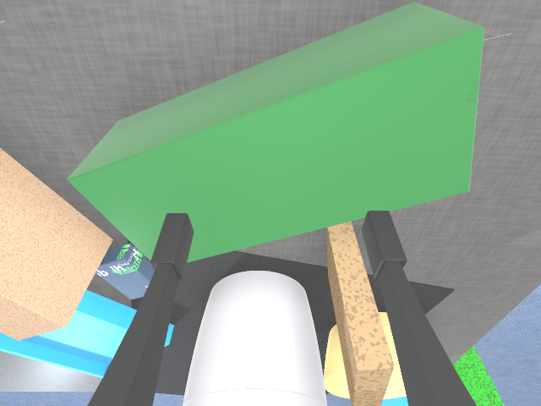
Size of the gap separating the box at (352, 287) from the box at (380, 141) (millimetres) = 58
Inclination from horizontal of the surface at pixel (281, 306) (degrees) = 85
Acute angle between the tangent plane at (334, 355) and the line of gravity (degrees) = 15
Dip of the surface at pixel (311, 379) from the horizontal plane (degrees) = 89
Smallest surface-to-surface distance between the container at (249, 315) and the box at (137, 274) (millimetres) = 45
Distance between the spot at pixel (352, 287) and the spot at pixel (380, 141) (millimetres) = 108
